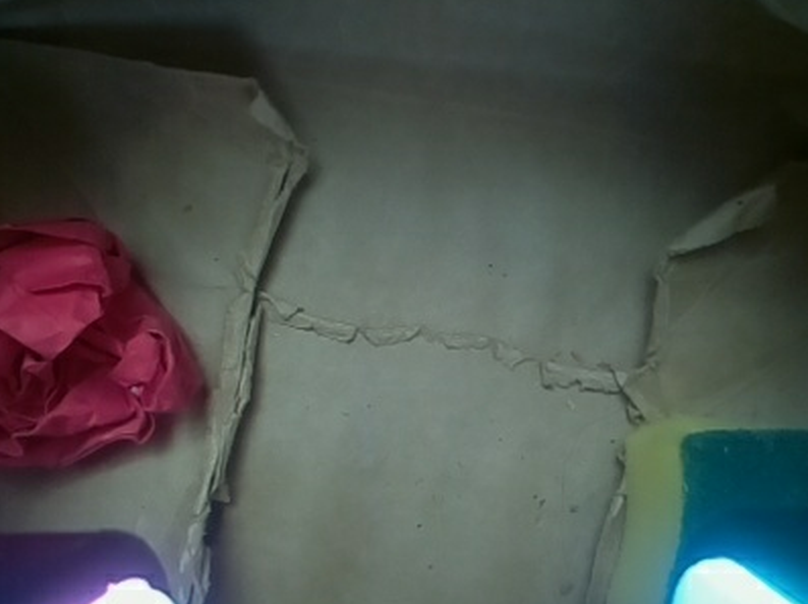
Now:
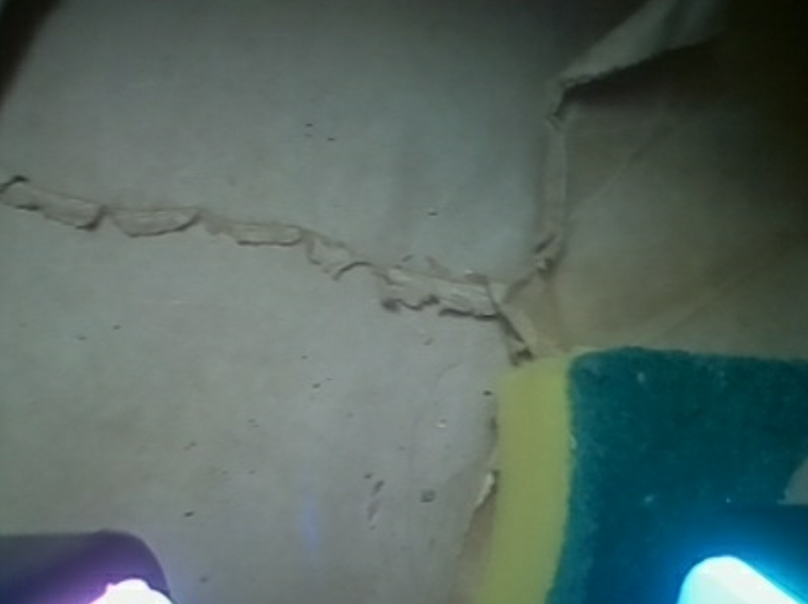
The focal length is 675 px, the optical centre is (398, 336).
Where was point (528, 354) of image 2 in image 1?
[642, 418]
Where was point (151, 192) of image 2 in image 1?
[386, 314]
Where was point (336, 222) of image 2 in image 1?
[509, 331]
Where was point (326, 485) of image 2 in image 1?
[509, 504]
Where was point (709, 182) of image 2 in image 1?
[758, 301]
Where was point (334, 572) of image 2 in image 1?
[516, 559]
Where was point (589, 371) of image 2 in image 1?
[695, 447]
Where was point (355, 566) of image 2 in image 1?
[529, 555]
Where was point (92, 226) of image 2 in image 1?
[350, 340]
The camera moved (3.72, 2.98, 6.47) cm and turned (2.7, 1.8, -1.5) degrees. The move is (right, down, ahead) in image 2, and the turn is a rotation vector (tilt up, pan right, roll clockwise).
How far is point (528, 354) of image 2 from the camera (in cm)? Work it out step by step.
Same point in image 1: (642, 418)
Lens distortion: small
Corrected for the turn = (642, 418) rotated by (-2.7, -1.8, 1.5) degrees = (617, 456)
Shift in y = 456 - 354 = 102 px
Pixels from centre = 456 - 336 = 120 px
Depth = (focal length * move down - pixels from centre * move ahead) / shift = (675 * 2.98 - 120 * 6.47) / 102 = (2011.5 - 776.4) / 102 = 1235.1 / 102 = 12.1 cm
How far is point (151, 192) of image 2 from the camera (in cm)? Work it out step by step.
Same point in image 1: (386, 314)
Lens distortion: small
Corrected for the turn = (386, 314) rotated by (-2.7, -1.8, 1.5) degrees = (365, 345)
Shift in x = 365 - 151 = 214 px
Pixels from centre = 365 - 398 = -33 px
Depth = (focal length * move right - pixels from centre * move ahead) / shift = (675 * 3.72 - (-33) * 6.47) / 214 = (2511 - (-213.51)) / 214 = 2724.51 / 214 = 12.7 cm
